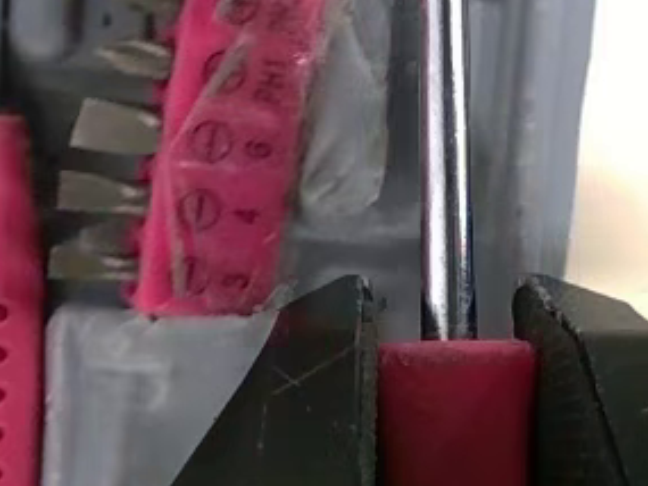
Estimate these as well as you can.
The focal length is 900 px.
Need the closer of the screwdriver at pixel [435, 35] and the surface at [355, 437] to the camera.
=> the surface at [355, 437]
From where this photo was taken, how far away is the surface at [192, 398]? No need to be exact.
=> 107 millimetres
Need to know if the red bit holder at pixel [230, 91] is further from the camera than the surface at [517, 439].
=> yes
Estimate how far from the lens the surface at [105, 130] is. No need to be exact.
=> 101 millimetres
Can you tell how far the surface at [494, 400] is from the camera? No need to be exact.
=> 82 millimetres
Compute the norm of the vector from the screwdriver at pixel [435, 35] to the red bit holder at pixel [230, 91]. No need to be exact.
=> 24 millimetres
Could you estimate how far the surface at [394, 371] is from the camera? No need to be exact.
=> 84 millimetres
